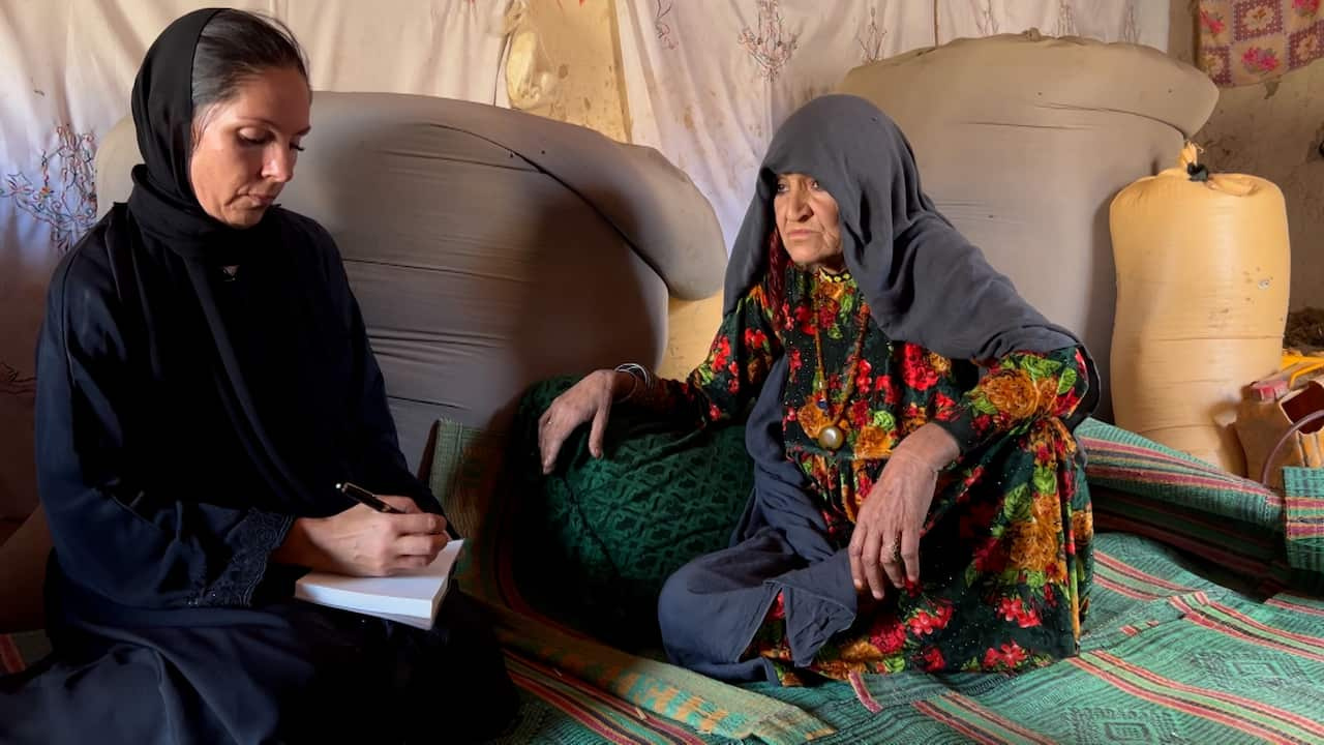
Q: Is the older woman at [874, 434] less than 400 cm out from the lens? (yes/no)
A: yes
Q: Is the yellow sack less than 100 cm out from the lens? (yes/no)
A: no
Q: Is the older woman's necklace less than 100 cm out from the lens? (yes/no)
A: no
Q: Is the white notebook less than 200 cm out from the lens? (yes/no)
A: yes
Q: Is the spot at [97, 337] less than 380 cm out from the lens? (yes/no)
A: yes
